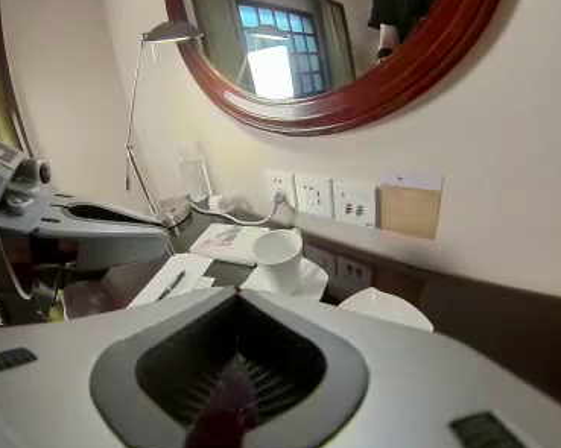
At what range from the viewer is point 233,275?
1.571ft

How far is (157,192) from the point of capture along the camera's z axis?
1285 millimetres

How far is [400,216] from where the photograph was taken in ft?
1.33

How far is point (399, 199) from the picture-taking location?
39.2cm

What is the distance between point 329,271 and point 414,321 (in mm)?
178

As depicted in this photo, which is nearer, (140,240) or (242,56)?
(140,240)

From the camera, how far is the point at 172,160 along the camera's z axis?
0.92 m

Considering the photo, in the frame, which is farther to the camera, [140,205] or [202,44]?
[140,205]

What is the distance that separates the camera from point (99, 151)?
3.163ft

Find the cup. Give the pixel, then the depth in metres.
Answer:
[278,249], 0.414 metres

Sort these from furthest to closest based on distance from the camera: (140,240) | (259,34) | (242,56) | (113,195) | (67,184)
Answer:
(113,195) > (67,184) > (242,56) > (259,34) > (140,240)

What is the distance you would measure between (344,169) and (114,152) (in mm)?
1245

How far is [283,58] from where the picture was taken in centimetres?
35.6

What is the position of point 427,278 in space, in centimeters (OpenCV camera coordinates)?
(26.1, 10.5, 39.4)

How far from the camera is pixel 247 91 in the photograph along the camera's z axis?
44.9 centimetres

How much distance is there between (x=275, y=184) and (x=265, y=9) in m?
0.39

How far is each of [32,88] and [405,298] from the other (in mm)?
1576

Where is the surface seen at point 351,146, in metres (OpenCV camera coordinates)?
(0.132, -0.134, 0.396)
